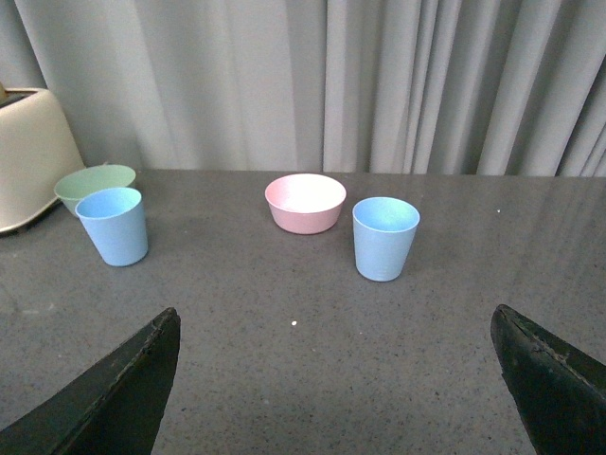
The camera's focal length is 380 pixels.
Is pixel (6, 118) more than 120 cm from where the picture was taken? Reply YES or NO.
NO.
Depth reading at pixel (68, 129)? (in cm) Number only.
68.5
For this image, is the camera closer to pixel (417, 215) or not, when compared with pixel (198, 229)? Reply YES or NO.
YES.
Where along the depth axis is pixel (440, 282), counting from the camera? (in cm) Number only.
46.9
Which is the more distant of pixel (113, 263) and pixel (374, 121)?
pixel (374, 121)
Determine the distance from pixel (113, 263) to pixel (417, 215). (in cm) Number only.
39.2
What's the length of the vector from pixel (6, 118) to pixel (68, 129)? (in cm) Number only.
13.0
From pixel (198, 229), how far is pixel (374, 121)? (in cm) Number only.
36.9
